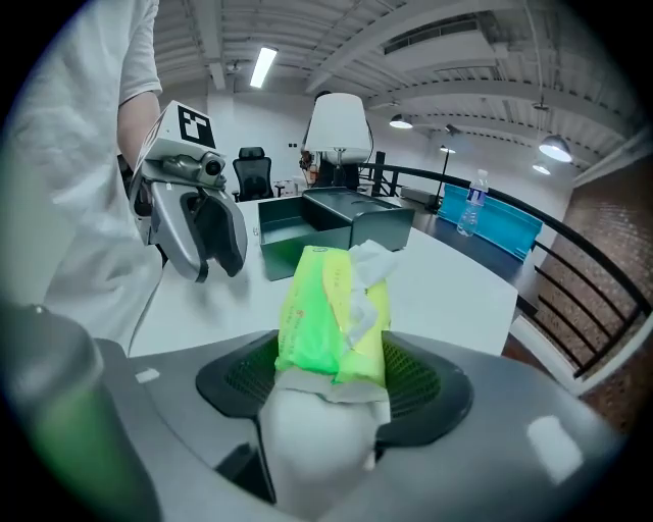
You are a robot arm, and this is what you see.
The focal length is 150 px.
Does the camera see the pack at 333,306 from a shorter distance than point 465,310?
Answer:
Yes.
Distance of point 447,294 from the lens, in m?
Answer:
Around 0.192 m.
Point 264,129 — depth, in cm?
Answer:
I'd estimate 291.7 cm.
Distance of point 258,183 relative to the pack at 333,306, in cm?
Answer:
Close to 240.6 cm.
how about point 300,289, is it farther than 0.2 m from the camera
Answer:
No.
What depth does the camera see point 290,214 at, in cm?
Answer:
Its depth is about 40.4 cm.
